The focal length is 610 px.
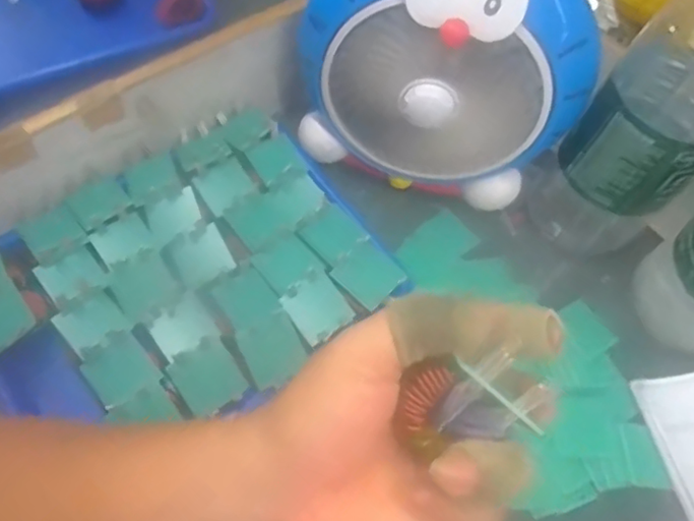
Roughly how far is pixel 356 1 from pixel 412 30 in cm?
4.9

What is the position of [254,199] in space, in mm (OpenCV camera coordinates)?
(-82, -54, 530)

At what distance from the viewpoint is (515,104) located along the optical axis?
1.595 feet

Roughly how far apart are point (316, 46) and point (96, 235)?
24.5 cm

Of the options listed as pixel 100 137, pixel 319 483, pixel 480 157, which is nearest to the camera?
pixel 319 483

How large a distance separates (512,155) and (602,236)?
0.460 feet

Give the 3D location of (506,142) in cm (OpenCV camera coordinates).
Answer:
(13.4, -10.0, 52.4)

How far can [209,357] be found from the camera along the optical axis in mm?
462

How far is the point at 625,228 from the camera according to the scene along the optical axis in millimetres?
599

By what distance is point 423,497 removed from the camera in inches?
10.19

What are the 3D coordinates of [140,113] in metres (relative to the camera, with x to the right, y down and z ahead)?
(-0.178, -0.126, 0.503)

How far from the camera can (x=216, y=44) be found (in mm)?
515

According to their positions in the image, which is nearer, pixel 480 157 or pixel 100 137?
pixel 100 137

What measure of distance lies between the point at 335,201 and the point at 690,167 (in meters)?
0.28

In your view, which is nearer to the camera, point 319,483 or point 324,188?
point 319,483

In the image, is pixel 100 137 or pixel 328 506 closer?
pixel 328 506

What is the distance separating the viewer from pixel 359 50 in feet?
1.60

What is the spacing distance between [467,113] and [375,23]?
10.6 centimetres

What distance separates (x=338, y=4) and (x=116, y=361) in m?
0.33

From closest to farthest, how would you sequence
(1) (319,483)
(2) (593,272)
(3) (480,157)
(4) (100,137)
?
(1) (319,483)
(4) (100,137)
(3) (480,157)
(2) (593,272)

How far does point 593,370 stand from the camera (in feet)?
1.78

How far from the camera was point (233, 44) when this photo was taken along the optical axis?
0.52 metres

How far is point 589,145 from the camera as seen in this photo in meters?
0.51
